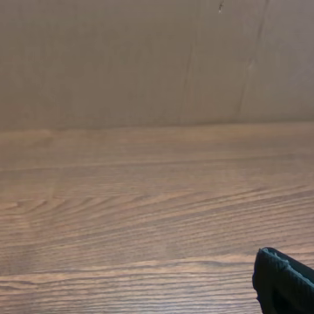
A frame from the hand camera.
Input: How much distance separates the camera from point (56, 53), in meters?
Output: 0.508 m
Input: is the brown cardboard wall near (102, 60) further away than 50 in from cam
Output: No
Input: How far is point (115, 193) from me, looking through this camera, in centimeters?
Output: 41.4 cm
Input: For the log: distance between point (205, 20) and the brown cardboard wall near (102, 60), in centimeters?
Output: 21.0 cm
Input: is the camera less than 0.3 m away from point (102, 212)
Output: No
